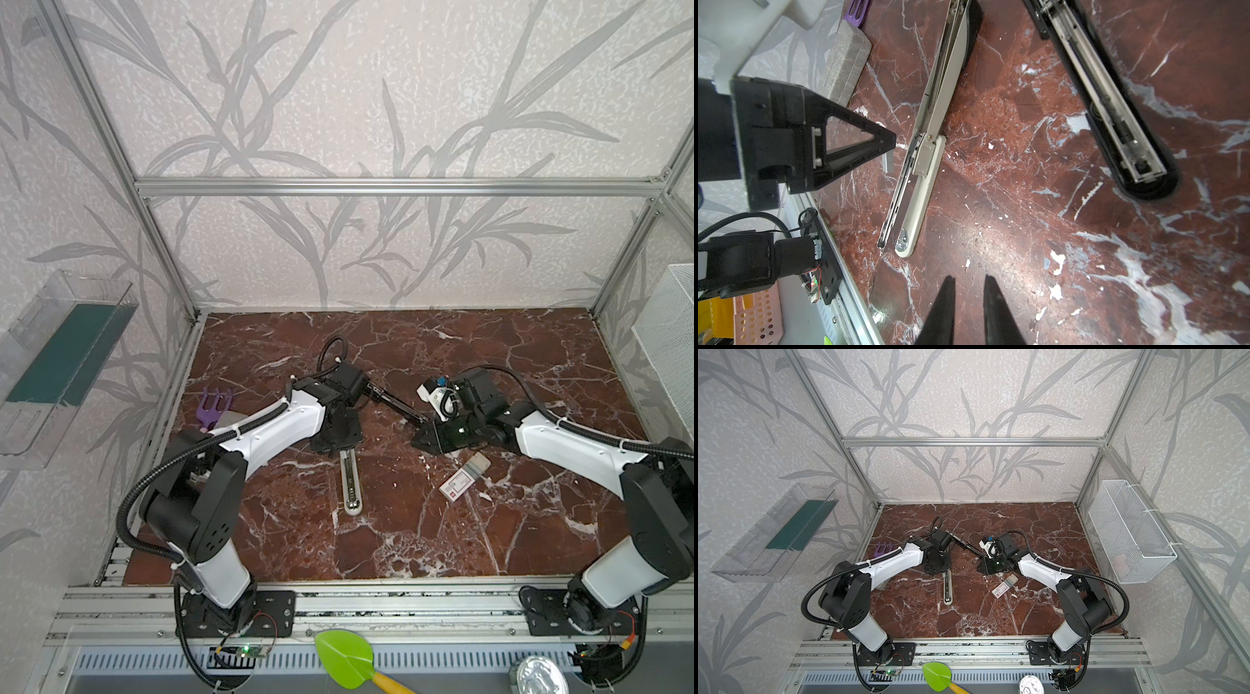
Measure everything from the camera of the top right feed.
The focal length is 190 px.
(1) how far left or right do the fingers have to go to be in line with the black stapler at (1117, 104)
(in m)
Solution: right 0.09 m
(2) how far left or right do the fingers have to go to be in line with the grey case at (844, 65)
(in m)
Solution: left 0.21 m
